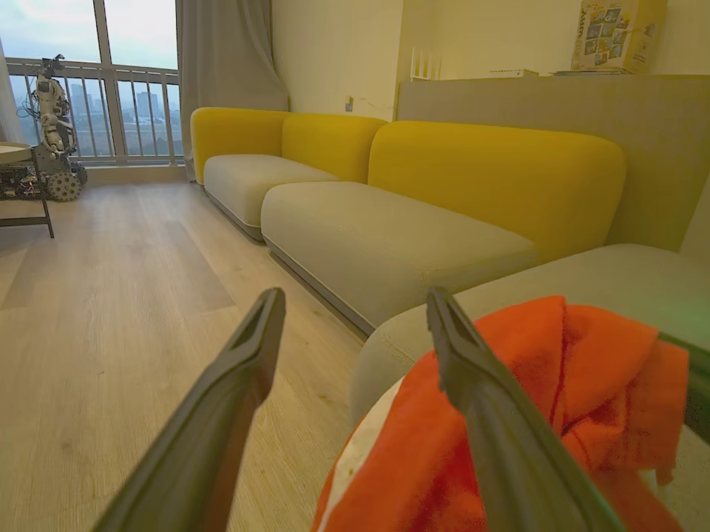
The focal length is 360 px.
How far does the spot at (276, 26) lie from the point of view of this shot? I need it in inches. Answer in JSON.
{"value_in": 128.6}
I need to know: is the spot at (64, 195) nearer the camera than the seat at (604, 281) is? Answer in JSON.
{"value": false}
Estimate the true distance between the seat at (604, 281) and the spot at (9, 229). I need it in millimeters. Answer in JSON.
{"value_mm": 2703}
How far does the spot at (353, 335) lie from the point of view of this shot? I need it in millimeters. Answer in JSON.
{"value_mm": 1201}
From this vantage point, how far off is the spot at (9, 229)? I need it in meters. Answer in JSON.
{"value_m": 1.928}
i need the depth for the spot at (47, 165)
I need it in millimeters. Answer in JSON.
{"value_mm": 2459}
